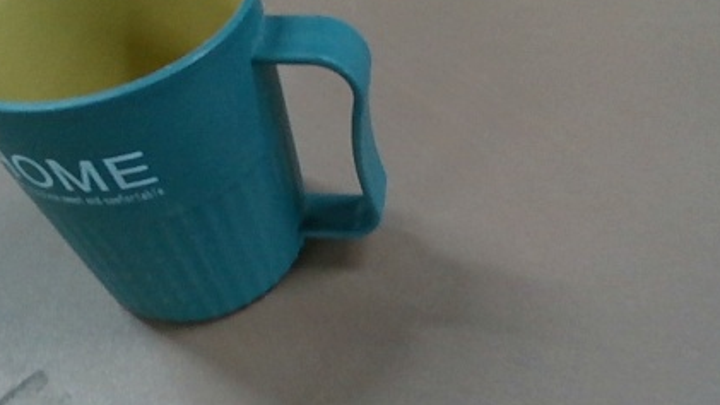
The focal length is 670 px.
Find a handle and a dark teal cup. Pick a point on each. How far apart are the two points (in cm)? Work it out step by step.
Handle: at (325, 41), depth ~ 16.6 cm
Dark teal cup: at (108, 53), depth ~ 21.2 cm
Gap in the image plane ~ 7.5 cm
Depth gap = 21.2 - 16.6 = 4.6 cm
Distance = sqrt(gap in the image plane**2 + depth gap**2) = sqrt(7.5**2 + 4.6**2) = 8.8 cm
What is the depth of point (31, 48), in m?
0.190
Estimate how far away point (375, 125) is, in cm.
26.8
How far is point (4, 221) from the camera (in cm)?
25.1
